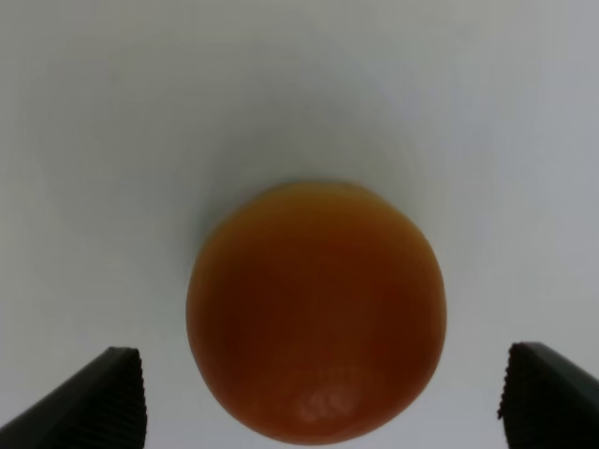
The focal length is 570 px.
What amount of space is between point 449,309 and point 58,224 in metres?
0.123

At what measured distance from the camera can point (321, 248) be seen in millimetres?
136

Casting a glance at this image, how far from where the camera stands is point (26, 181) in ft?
0.540

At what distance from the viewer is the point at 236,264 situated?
138mm

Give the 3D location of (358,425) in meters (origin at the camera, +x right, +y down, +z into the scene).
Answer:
(0.015, 0.049, 0.139)

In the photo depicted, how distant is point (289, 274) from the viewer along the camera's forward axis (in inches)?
5.27

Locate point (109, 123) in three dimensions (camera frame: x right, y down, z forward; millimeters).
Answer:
(-52, -27, 157)

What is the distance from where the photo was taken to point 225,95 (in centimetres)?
15.4

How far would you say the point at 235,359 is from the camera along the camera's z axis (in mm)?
137

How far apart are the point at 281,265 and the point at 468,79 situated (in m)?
0.071

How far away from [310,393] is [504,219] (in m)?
0.079

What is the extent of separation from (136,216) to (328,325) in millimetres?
71

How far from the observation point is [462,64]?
15.1 cm

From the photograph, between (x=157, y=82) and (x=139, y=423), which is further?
(x=157, y=82)

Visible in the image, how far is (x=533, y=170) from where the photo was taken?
0.163 metres

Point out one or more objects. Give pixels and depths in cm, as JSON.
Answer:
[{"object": "red-orange bun", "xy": [317, 310], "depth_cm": 13.2}]

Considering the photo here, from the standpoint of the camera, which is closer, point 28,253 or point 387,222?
point 387,222
